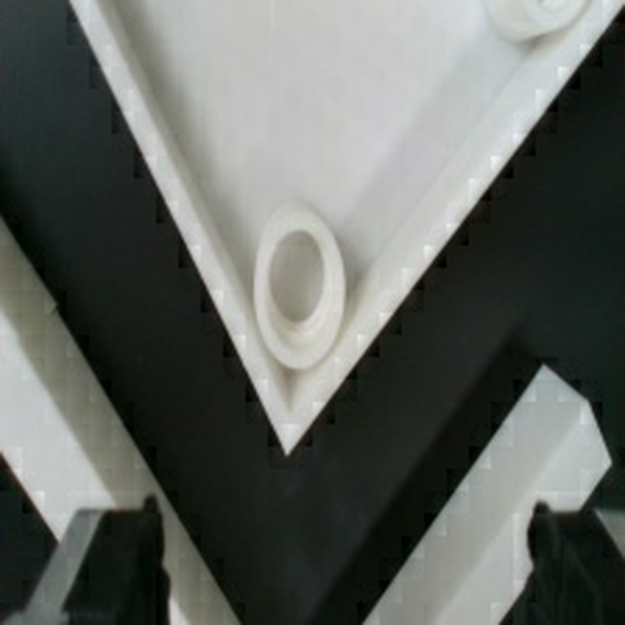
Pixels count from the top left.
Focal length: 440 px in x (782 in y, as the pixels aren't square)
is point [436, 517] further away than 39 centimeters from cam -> no
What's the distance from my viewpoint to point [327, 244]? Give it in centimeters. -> That's 16 centimeters.
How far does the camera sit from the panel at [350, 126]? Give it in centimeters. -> About 18 centimeters from the camera.
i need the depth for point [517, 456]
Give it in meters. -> Its depth is about 0.19 meters.
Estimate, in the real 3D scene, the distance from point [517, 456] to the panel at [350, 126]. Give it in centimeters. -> Close to 11 centimeters.
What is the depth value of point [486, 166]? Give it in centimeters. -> Looks like 16 centimeters.
